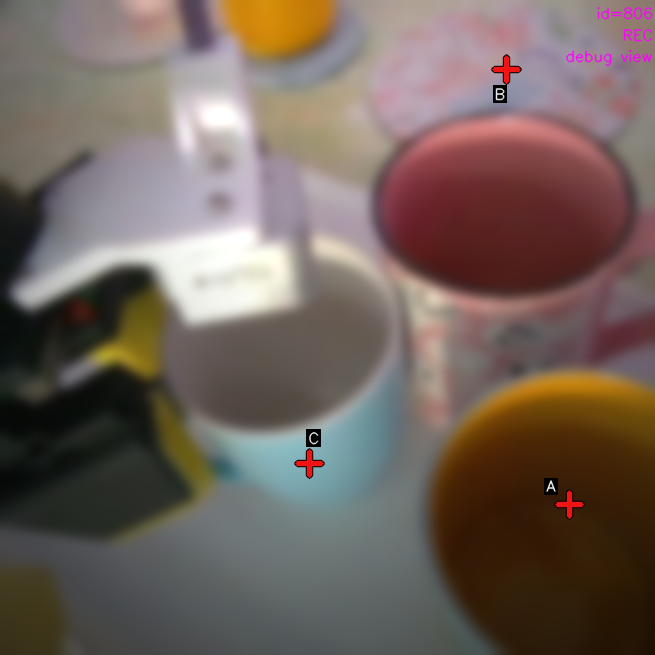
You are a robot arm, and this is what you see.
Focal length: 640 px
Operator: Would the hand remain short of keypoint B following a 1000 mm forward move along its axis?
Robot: no
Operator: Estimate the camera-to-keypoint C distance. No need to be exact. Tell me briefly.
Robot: Keypoint C sits about 217 mm away.
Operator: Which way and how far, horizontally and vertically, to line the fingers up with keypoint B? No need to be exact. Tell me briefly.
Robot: Correction is 98 mm to the right and 61 mm up.
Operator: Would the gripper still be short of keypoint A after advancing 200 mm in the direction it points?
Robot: no
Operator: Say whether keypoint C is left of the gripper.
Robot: yes
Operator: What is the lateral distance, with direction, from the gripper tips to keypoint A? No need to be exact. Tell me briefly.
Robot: Best guess: 81 mm to the right.
